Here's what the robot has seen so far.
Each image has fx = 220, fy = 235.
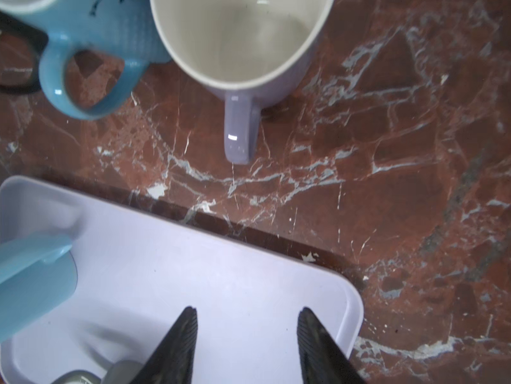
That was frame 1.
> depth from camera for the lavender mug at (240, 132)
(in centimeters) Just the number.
12.0
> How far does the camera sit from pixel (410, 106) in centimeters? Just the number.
17.3
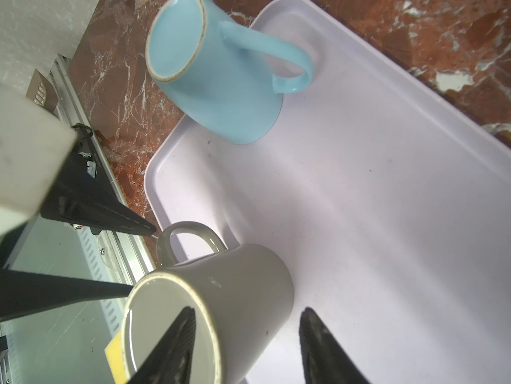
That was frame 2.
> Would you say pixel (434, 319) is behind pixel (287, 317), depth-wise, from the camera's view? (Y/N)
N
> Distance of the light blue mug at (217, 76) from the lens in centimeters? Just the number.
14.8
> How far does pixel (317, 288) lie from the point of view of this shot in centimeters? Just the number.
19.0
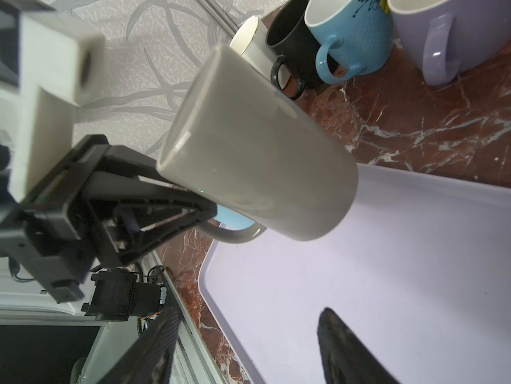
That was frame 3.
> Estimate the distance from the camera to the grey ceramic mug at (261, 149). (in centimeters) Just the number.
11.0
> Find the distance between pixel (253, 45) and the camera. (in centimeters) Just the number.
35.6
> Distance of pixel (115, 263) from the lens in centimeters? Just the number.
14.7
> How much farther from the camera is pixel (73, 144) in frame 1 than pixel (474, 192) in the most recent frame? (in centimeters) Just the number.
2.8
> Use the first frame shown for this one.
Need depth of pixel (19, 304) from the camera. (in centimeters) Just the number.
18.2
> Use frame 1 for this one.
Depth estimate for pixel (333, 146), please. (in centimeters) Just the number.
18.4
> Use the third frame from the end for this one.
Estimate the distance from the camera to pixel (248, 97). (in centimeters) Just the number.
11.3
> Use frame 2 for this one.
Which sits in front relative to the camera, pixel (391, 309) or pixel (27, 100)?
pixel (27, 100)
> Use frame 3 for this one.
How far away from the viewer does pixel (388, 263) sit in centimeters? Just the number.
21.1
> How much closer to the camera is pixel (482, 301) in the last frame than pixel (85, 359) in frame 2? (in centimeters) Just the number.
16.3
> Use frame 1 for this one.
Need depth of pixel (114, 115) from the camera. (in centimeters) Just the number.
20.3
